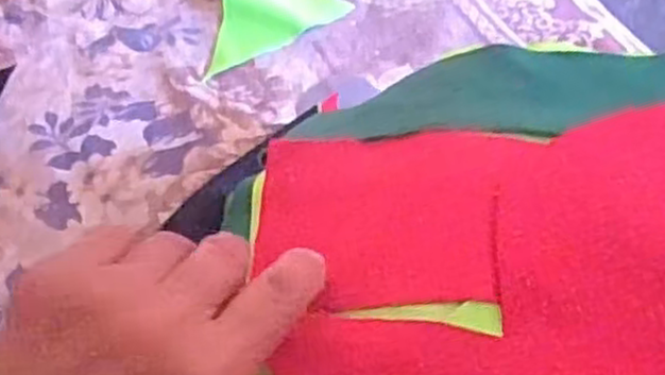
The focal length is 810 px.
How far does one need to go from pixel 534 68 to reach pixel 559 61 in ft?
0.04

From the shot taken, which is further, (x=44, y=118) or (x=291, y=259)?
(x=44, y=118)

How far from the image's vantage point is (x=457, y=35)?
0.88m

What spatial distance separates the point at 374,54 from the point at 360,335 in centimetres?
62.3

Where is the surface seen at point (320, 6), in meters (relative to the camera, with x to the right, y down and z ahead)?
(-0.014, -0.207, 0.931)

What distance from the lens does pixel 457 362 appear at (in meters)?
0.28

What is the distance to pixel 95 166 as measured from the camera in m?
0.77

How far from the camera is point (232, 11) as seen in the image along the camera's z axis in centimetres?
91.4

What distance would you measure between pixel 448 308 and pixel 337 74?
1.940 ft

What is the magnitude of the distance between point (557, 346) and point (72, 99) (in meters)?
0.66

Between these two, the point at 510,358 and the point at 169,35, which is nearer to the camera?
the point at 510,358

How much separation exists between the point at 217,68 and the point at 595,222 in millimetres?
610

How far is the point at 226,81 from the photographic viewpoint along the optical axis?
2.794 feet

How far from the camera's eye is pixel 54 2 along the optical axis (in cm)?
93.1

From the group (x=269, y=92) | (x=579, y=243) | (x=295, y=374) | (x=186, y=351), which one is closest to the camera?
(x=186, y=351)

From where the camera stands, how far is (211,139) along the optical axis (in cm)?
79.1

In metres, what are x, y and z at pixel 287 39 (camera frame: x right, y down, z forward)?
(-0.050, -0.163, 0.898)

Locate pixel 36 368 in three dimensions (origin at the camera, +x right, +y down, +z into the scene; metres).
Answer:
(-0.085, 0.052, 0.230)

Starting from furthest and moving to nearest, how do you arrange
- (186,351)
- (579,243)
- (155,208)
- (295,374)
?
1. (155,208)
2. (579,243)
3. (295,374)
4. (186,351)

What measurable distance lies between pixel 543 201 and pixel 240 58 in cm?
60.2

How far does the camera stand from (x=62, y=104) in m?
0.82

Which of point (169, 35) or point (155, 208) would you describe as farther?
point (169, 35)

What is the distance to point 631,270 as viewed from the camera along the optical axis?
29.7 centimetres
